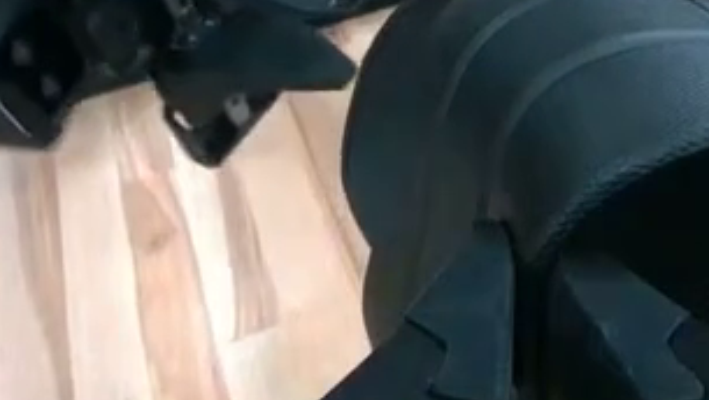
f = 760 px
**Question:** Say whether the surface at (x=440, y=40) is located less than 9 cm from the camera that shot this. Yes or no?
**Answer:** no

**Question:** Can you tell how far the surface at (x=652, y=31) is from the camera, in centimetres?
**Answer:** 11.2 cm

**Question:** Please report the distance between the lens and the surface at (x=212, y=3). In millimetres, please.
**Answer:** 302 mm

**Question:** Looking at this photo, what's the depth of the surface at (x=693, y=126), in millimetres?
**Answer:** 89 mm

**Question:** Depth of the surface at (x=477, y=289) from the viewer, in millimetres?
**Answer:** 83 mm

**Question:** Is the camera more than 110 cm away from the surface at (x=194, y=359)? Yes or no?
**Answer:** no

